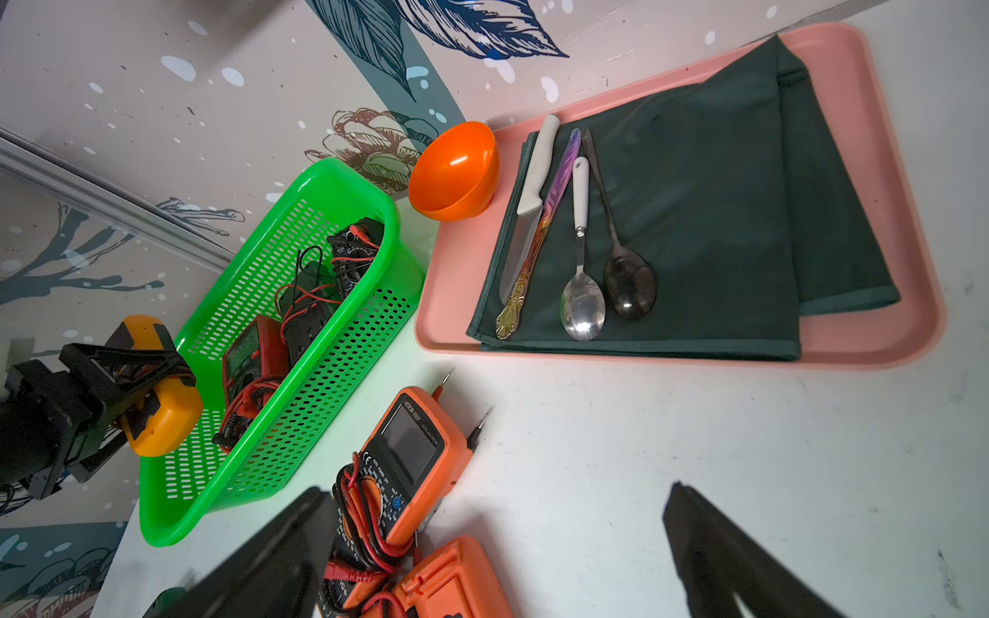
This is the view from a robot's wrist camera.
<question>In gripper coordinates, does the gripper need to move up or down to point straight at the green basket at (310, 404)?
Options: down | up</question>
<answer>down</answer>
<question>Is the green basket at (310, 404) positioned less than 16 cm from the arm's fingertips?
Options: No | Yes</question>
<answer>No</answer>
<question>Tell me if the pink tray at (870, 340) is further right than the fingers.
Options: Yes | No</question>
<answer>Yes</answer>
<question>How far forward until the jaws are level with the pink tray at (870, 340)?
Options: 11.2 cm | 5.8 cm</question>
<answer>11.2 cm</answer>
